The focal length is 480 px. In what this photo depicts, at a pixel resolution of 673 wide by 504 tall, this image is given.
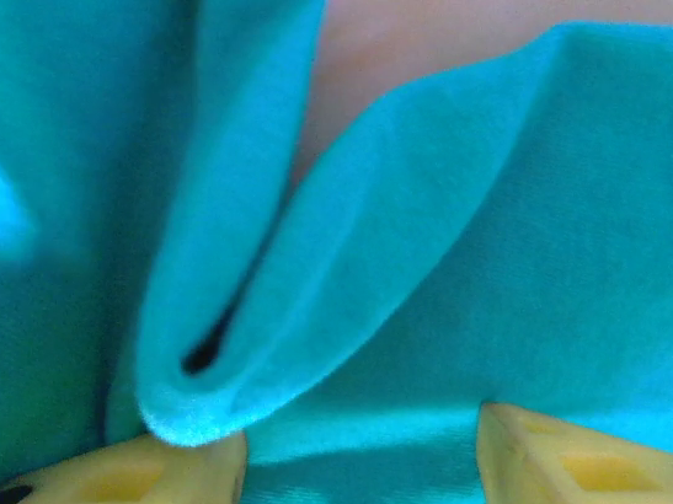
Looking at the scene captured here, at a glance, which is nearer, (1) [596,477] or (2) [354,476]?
(1) [596,477]

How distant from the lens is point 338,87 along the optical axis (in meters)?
0.083

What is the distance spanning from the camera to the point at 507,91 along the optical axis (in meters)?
0.079

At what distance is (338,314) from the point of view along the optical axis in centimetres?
8.1

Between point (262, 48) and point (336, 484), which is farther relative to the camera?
point (336, 484)

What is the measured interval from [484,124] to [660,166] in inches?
1.40

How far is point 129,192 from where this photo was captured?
0.075 metres

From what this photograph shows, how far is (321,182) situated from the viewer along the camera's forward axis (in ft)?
0.257

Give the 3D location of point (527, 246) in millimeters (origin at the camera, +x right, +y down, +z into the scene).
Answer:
(35, -1, 86)

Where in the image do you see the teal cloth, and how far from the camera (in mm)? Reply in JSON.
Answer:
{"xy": [569, 253], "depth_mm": 86}

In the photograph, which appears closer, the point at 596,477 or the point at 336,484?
the point at 596,477

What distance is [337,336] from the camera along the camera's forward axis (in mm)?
81

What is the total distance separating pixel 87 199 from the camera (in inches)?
2.85

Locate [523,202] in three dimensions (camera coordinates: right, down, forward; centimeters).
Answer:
(3.4, -0.9, 8.5)

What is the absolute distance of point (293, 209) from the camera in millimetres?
78

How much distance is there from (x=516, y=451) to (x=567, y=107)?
58 mm

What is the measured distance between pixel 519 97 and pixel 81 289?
0.076 m

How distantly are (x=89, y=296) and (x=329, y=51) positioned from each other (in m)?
0.056
